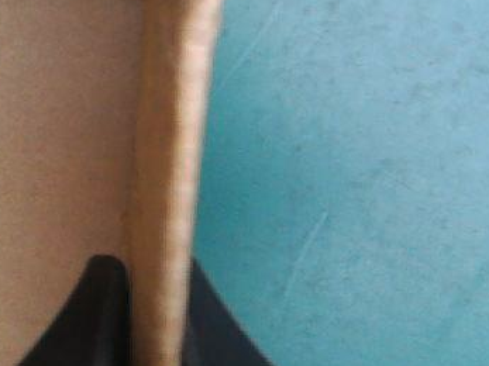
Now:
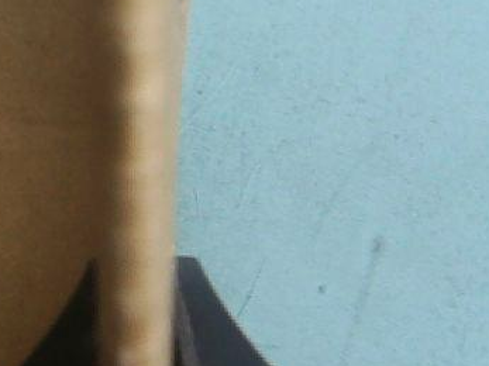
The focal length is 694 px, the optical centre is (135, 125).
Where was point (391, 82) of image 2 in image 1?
out of view
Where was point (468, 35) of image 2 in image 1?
out of view
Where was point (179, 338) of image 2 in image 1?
on the gripper
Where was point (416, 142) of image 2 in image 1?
out of view
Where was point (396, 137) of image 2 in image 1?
out of view
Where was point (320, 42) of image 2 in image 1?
out of view
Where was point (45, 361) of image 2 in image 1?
on the gripper
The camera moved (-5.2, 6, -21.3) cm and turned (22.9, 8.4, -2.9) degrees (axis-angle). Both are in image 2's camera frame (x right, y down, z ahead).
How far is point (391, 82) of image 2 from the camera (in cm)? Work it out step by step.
Match in image 1: out of view, so can't triangulate
Depth ≈ 37.5 cm
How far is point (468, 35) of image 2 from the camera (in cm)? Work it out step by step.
Match in image 1: out of view, so can't triangulate
Depth ≈ 38.4 cm
